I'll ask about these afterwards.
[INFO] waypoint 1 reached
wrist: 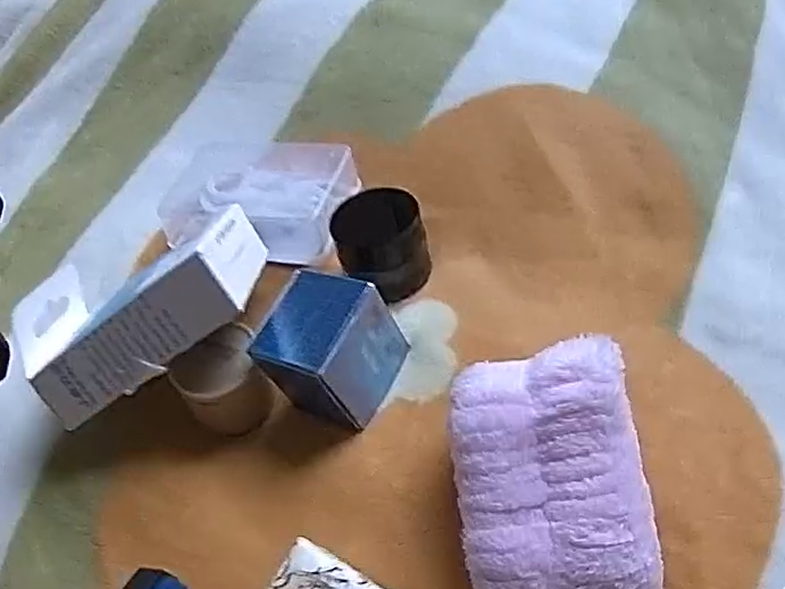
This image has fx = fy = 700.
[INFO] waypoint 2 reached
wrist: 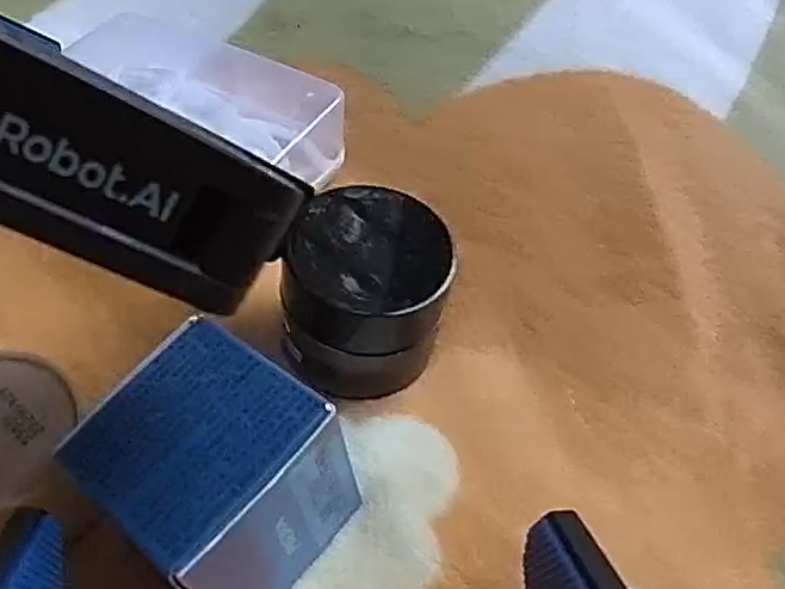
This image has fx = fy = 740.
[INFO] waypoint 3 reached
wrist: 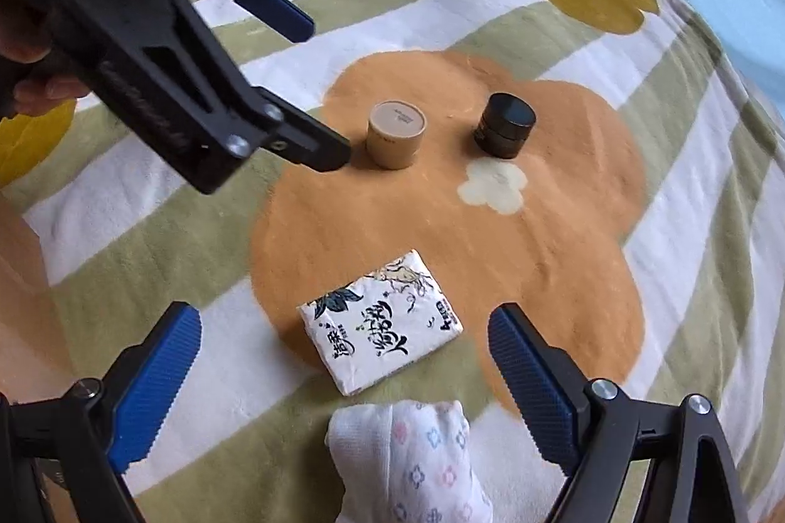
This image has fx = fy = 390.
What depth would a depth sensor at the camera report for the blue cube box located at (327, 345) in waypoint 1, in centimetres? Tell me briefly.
Estimated at 21.3 cm.
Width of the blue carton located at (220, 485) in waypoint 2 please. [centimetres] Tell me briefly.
Approximately 4.7 cm.
